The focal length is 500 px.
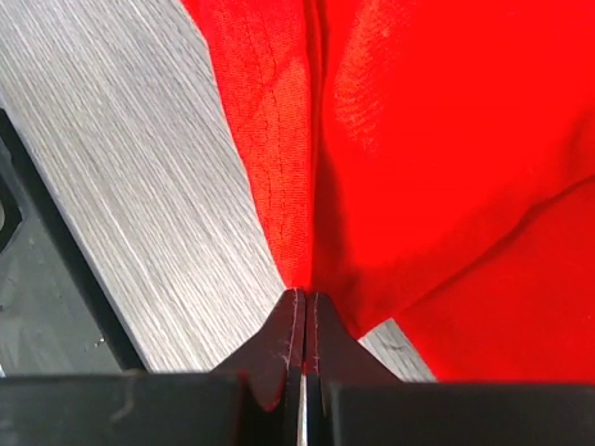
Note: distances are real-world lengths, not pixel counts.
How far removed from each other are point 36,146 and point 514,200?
244mm

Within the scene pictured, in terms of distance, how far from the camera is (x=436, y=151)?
0.130 meters

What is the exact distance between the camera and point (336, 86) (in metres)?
0.141

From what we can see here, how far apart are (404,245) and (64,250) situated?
0.198 meters

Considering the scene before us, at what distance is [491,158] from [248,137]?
74 mm

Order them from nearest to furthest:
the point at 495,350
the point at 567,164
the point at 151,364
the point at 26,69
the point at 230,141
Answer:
the point at 567,164 < the point at 495,350 < the point at 230,141 < the point at 151,364 < the point at 26,69

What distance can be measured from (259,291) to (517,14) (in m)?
0.126

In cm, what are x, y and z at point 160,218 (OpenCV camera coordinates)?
(-5.9, -0.2, 22.1)

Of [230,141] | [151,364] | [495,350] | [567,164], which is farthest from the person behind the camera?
[151,364]

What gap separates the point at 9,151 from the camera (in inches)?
11.11

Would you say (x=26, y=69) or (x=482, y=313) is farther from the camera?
(x=26, y=69)

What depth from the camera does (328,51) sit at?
0.145 meters

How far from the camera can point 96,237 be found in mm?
250

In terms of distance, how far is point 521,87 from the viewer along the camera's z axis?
118 mm

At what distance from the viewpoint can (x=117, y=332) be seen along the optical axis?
9.85 inches

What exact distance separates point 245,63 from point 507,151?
0.083 metres

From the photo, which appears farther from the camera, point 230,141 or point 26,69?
point 26,69

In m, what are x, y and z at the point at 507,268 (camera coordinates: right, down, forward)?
(0.057, 0.012, 0.133)

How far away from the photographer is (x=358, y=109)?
0.138 metres

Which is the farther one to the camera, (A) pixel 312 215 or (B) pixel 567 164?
(A) pixel 312 215

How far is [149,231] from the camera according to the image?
0.744 ft

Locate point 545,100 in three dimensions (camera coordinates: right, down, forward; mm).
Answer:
(57, -28, 115)
